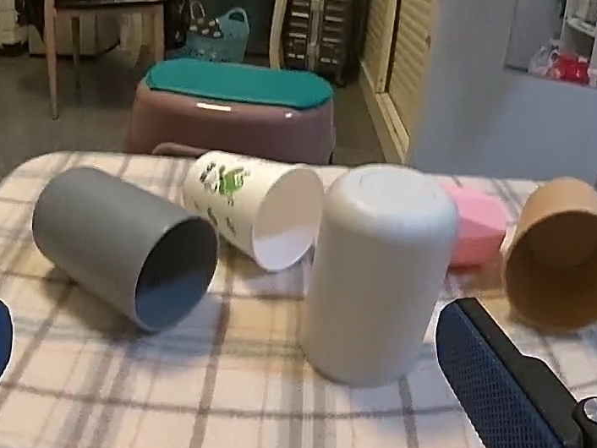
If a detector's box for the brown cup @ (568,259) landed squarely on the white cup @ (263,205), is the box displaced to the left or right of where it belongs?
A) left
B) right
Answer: A) left
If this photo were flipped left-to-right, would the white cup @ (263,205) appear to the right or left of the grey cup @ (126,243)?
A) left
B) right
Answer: A) left
